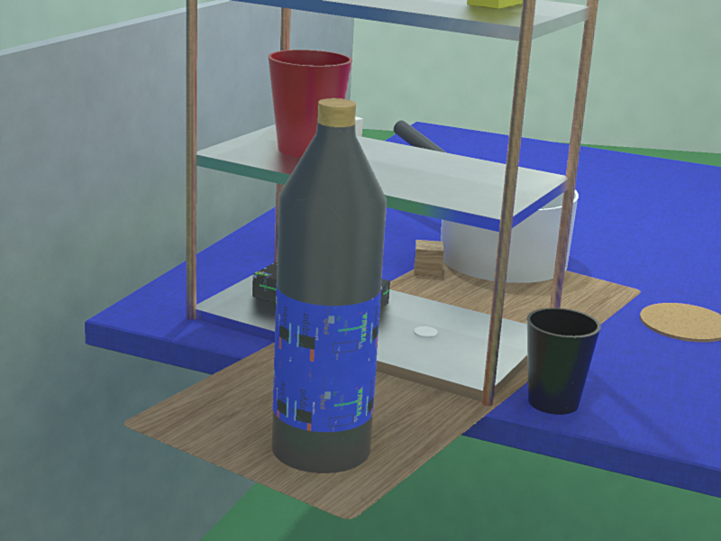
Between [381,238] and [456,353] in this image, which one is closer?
[381,238]

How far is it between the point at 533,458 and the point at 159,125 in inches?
42.65

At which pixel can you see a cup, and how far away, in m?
(304,92), 1.191 m

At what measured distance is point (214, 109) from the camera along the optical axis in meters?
1.740

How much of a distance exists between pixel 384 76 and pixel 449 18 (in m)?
3.588

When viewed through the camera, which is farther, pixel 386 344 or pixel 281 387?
pixel 386 344

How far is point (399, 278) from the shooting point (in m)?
1.430

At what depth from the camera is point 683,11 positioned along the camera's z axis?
4415 millimetres

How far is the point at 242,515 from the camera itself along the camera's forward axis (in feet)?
6.729

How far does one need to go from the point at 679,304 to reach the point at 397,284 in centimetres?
33.6

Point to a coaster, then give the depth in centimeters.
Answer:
(682, 322), 133.8 centimeters

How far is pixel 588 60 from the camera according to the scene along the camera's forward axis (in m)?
1.163

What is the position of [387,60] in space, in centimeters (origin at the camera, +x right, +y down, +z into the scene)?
(10.4, -81.9, 455.8)

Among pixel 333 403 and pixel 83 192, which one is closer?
pixel 333 403

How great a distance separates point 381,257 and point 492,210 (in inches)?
6.91

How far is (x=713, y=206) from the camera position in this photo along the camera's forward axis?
1.784m

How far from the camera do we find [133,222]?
158.8 centimetres

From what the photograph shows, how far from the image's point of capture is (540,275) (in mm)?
1441

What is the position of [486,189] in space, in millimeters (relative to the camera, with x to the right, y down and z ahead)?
(124, -80, 1152)
